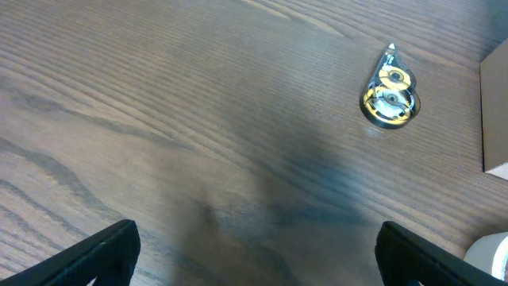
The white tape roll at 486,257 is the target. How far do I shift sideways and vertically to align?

right by 5.5 inches, down by 2.3 inches

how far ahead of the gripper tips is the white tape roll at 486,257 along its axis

1.5 inches

